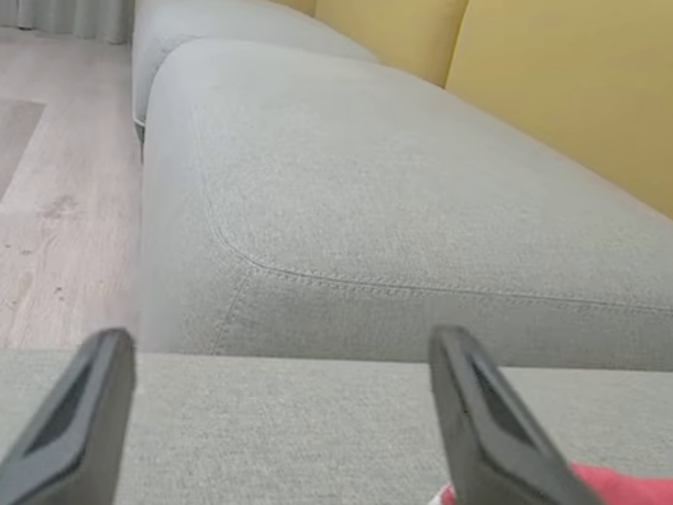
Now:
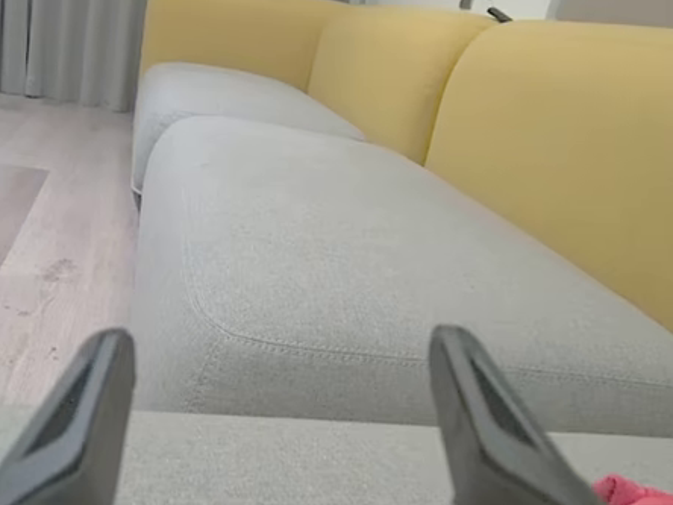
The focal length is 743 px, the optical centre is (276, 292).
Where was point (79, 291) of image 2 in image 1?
[83, 229]
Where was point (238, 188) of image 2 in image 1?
[255, 110]
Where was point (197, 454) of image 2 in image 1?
[247, 406]
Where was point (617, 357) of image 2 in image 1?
out of view
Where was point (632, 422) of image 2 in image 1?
out of view
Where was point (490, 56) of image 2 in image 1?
out of view
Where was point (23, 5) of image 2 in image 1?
out of view
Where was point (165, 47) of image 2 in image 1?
out of view
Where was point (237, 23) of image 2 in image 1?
out of view
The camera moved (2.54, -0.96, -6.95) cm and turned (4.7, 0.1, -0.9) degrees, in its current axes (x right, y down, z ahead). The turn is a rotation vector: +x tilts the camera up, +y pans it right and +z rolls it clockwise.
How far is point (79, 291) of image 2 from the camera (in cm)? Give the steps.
Same point in image 1: (83, 229)
Lens distortion: small
Without the rotation = (83, 229) rotated by (-4.7, -0.1, 0.9) degrees = (83, 287)
Shift in x = 83 − 79 = 4 px, too small to triangulate
Estimated depth ≈ 144.7 cm
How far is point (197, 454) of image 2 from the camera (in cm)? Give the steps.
Same point in image 1: (247, 406)
Lens distortion: small
Without the rotation = (247, 406) rotated by (-4.7, -0.1, 0.9) degrees = (243, 469)
Shift in x = 243 − 197 = 46 px
Pixels from centre = 243 − 276 = -33 px
Depth = (focal length × move right − pixels from centre × move ahead) / shift = (743 × 2.54 − (-33) × (-6.95)) / 46 = (1887.22 − 229.35) / 46 = 1657.87 / 46 = 36.0 cm
